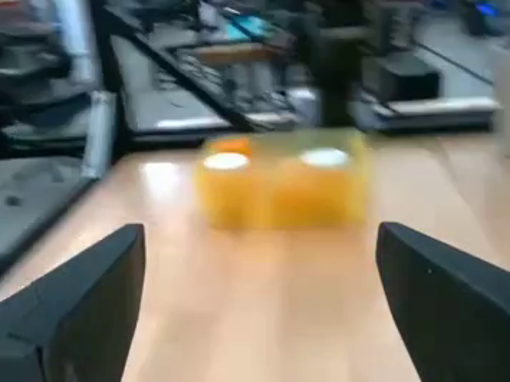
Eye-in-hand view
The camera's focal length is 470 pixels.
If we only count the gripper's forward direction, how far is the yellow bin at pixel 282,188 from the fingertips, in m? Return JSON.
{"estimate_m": 0.348}
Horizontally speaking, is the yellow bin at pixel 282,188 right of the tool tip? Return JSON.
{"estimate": true}
